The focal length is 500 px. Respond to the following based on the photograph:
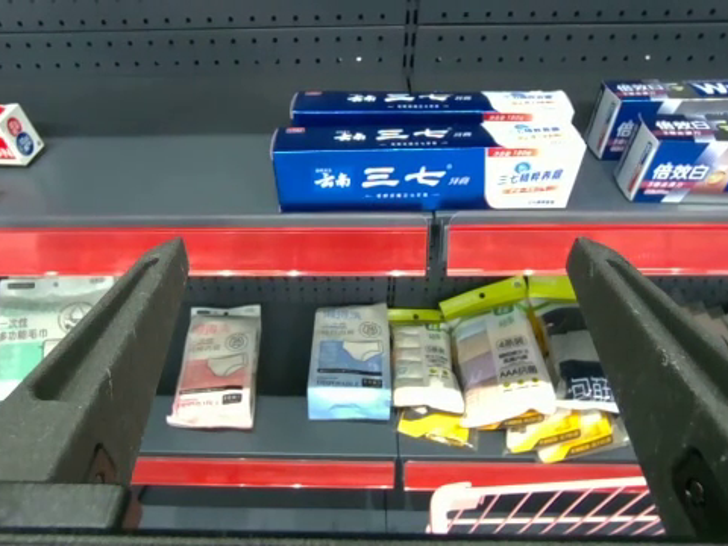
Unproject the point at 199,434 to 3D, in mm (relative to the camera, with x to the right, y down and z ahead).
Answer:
(-240, 234, 711)

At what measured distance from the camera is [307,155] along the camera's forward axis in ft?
1.179

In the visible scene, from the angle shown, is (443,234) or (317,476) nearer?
(443,234)

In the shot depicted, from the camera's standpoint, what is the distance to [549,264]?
1.298ft

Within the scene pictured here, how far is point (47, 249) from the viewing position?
0.388 meters

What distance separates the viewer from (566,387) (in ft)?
2.221

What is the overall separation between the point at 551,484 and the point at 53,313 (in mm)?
743

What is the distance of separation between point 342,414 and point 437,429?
0.452ft

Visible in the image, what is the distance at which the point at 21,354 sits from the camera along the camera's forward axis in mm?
701

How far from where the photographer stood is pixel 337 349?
0.769 m

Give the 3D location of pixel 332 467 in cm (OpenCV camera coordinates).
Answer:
(-4.5, 27.3, 69.8)

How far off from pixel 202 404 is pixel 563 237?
547mm

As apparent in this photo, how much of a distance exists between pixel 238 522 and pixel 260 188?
799 millimetres

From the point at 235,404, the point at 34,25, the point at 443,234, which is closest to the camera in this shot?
the point at 443,234

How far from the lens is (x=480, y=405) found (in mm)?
707

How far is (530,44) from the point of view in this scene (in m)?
0.598

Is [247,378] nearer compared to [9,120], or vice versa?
[9,120]

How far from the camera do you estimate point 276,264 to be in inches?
15.35

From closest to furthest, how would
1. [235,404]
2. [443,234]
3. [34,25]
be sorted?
1. [443,234]
2. [34,25]
3. [235,404]

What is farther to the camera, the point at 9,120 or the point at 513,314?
the point at 513,314

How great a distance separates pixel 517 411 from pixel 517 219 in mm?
387

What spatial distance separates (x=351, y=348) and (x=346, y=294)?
0.344 ft

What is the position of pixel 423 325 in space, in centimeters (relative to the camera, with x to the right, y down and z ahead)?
(9.5, 8.6, 82.4)
